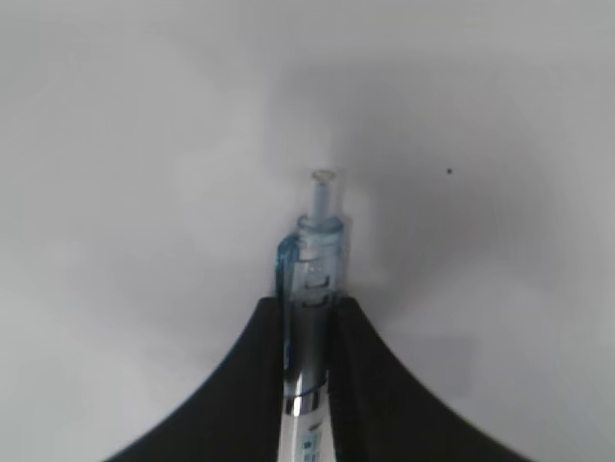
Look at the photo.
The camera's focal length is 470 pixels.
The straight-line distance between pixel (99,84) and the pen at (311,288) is 6.7 cm.
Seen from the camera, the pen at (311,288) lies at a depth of 11.1 cm.
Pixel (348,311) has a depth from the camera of 10.8 cm.
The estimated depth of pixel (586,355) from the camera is 12.2 cm.
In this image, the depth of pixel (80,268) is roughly 12.4 cm.
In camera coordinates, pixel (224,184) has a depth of 11.2 cm.
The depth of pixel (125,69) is 10.4 cm.
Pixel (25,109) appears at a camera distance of 10.9 cm.
